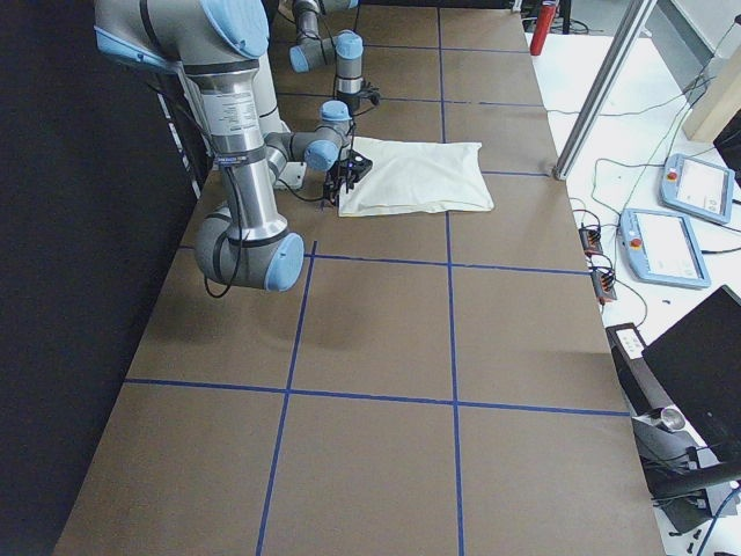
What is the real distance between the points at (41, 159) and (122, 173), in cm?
25.5
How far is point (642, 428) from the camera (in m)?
1.03
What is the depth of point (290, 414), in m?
0.99
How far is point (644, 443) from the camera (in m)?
1.01
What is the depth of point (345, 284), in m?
1.19
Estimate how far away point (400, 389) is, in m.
1.02
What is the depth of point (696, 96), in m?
1.69
